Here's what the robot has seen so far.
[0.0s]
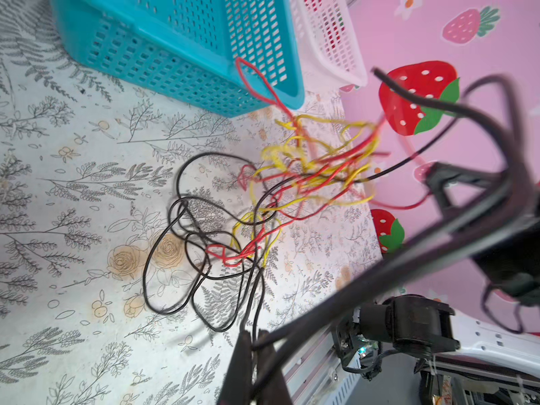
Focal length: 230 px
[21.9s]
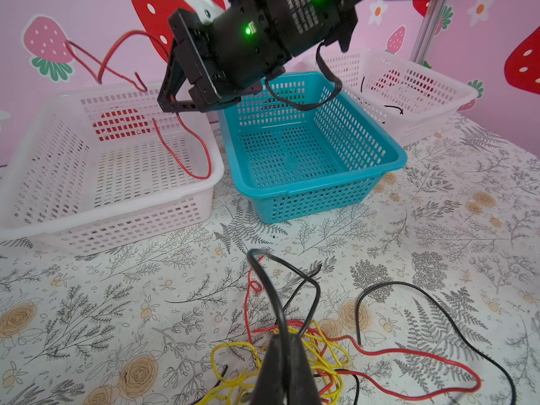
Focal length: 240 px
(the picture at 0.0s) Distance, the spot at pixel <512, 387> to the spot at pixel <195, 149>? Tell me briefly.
850mm
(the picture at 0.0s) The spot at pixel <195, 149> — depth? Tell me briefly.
About 281mm.
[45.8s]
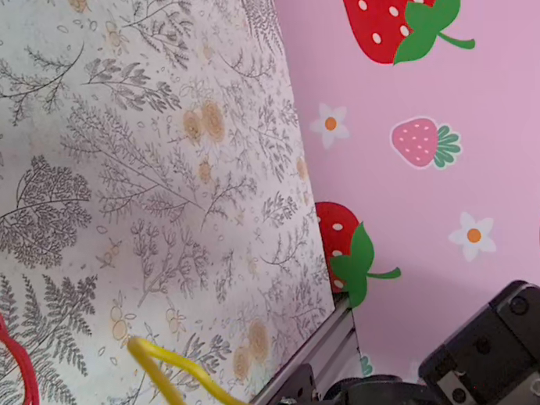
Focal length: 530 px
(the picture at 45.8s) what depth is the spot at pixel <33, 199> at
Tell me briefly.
305mm.
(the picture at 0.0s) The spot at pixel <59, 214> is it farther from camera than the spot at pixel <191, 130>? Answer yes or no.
No.
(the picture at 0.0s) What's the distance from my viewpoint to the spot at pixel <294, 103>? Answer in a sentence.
Its depth is about 270mm.
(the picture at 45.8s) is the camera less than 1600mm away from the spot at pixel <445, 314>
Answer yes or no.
Yes.
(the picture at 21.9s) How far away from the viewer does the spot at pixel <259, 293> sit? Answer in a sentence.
It's about 323mm away.
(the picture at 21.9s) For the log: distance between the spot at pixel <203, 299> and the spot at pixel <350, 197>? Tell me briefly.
Approximately 271mm.
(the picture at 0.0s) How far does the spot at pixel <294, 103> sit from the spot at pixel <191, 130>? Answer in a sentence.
I'd say 129mm.
